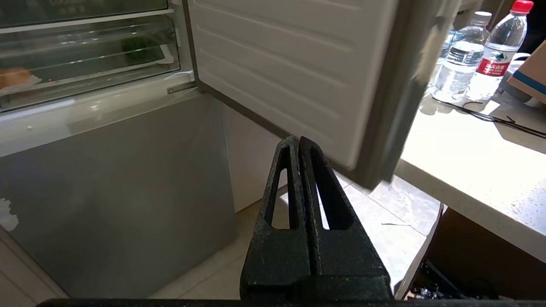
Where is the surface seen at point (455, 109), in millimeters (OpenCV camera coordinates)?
(422, -98, 640)

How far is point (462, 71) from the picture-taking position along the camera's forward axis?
2.030ft

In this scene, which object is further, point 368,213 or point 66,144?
point 368,213

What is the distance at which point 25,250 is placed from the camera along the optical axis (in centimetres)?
70.3

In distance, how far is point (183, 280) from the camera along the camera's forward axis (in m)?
1.153

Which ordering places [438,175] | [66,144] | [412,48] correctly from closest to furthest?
[412,48] < [438,175] < [66,144]

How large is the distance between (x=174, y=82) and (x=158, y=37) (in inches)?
4.96

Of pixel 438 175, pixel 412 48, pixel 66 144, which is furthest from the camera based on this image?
pixel 66 144

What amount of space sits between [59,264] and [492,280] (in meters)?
1.430

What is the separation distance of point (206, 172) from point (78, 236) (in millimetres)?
406

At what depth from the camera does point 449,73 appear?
0.635 meters

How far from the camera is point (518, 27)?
587 millimetres

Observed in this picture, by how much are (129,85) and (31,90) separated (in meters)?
0.207

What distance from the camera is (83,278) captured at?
2.796 feet

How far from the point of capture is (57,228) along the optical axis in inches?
28.47

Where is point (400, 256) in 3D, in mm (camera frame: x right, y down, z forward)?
(572, 477, 1244)

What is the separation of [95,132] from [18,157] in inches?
5.99

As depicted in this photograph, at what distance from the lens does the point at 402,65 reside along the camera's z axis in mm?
339

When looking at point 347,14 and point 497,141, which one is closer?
point 347,14

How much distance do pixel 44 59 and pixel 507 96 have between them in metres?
1.116

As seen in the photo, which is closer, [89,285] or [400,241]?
[89,285]

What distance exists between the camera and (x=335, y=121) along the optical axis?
17.74 inches

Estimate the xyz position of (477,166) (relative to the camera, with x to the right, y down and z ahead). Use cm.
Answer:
(35.5, 2.7, 47.8)
